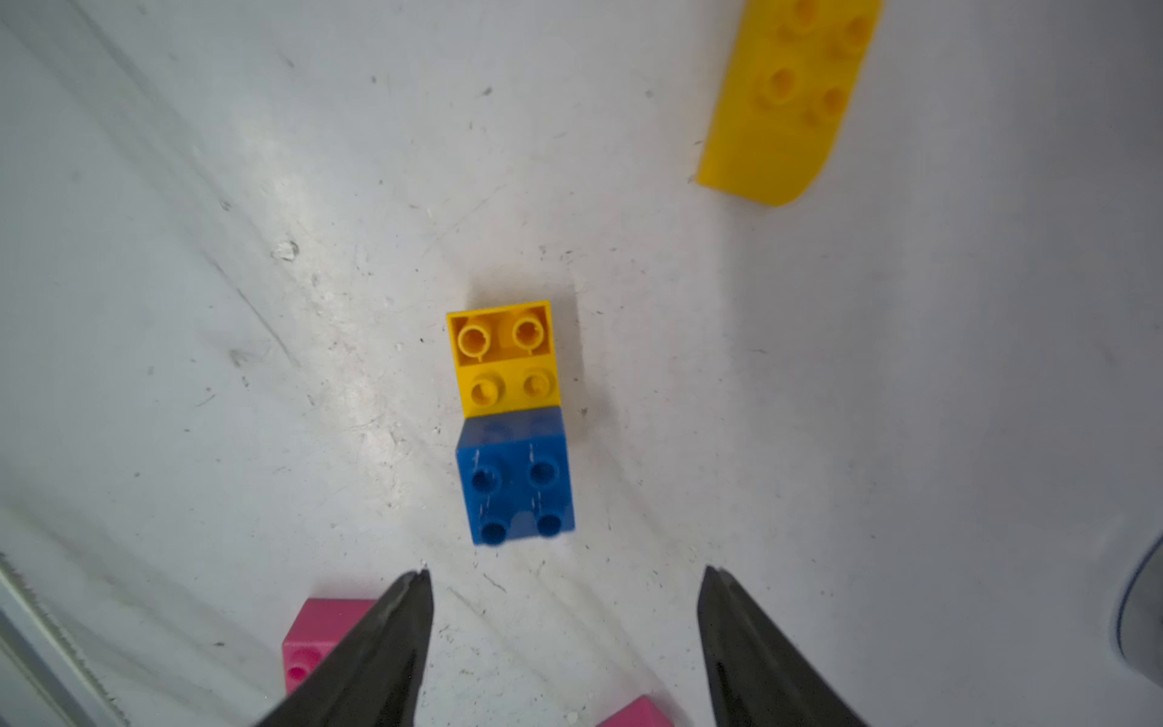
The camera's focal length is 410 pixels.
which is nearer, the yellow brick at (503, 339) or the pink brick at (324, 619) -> The yellow brick
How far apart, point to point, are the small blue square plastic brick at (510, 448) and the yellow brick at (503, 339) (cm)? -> Around 3.3 cm
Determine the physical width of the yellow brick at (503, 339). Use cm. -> Around 3.0 cm
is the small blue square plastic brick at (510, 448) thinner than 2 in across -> Yes
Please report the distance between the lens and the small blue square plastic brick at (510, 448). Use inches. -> Around 4.5 in
